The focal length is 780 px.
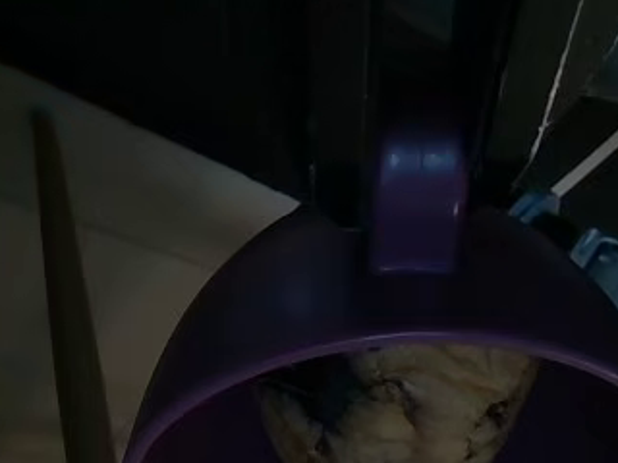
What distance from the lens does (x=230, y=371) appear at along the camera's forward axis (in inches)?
3.24

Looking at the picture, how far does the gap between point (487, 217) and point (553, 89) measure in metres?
0.031

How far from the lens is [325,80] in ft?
0.204

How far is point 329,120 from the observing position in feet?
0.213

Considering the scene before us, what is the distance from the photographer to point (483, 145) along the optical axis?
2.83 inches

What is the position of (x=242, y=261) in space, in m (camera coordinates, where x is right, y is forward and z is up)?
(-0.008, 0.100, -0.004)

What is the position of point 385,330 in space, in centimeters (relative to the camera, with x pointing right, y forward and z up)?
(0.7, 7.6, -1.0)

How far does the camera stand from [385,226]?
0.075 meters

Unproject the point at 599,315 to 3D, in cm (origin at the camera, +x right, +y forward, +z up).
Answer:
(3.4, 9.0, -1.0)

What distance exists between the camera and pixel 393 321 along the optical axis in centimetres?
7.7

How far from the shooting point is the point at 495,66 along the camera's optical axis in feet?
0.216

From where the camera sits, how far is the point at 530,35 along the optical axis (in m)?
0.063

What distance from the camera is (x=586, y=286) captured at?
9.5 cm
